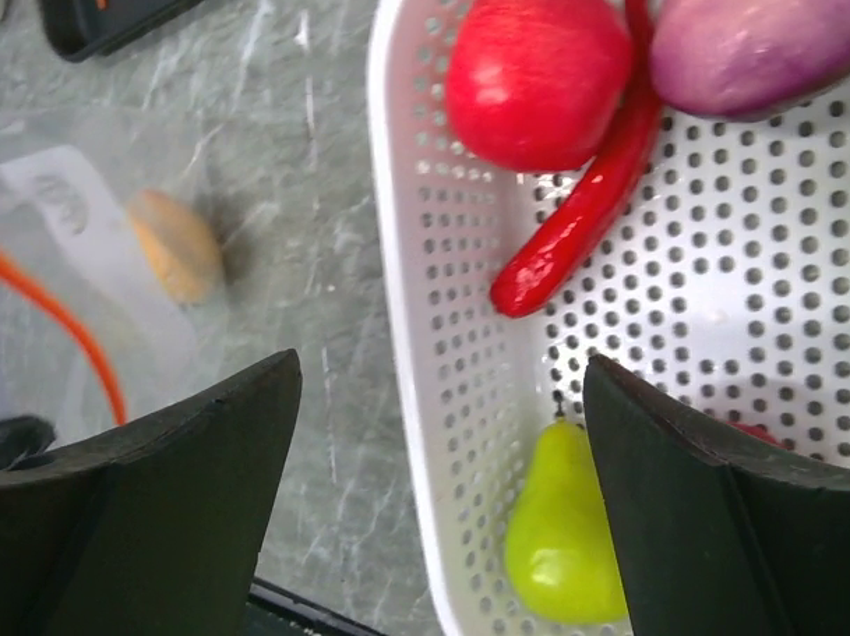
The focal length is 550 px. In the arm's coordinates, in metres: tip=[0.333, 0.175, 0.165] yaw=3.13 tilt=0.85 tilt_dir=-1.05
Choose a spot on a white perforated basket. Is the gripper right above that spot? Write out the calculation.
White perforated basket: at (730, 286)
Where the gripper would land: (597, 292)
Offset right in the picture ≈ 0.060 m
Offset up in the picture ≈ 0.007 m
Picture right, in the arm's axes = (cos(yaw), sin(yaw)) = (cos(3.13), sin(3.13)) = (-1.000, 0.012)
Picture up, in the arm's axes = (-sin(yaw), cos(yaw)) = (-0.012, -1.000)
Move = offset right × picture right + offset up × picture up = 0.060 × (-1.000, 0.012) + 0.007 × (-0.012, -1.000) = (-0.060, -0.006) m
New position = tip + move = (0.333, 0.175) + (-0.060, -0.006) = (0.273, 0.169) m
Distance to move = √((-0.060)² + (-0.006)²) = 0.060 m
Lined up (within 0.02 m)? 0.060 ≥ 0.02, so no
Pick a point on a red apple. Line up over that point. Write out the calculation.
Red apple: at (540, 64)
Where the gripper would land: (597, 292)
Offset right in the picture ≈ -0.003 m
Offset up in the picture ≈ 0.093 m
Picture right, in the arm's axes = (cos(yaw), sin(yaw)) = (cos(3.13), sin(3.13)) = (-1.000, 0.012)
Picture up, in the arm's axes = (-sin(yaw), cos(yaw)) = (-0.012, -1.000)
Move = offset right × picture right + offset up × picture up = -0.003 × (-1.000, 0.012) + 0.093 × (-0.012, -1.000) = (0.002, -0.093) m
New position = tip + move = (0.333, 0.175) + (0.002, -0.093) = (0.335, 0.082) m
Distance to move = √(0.002² + (-0.093)²) = 0.093 m
Lined up before moving (within 0.02 m)? 0.093 ≥ 0.02, so no
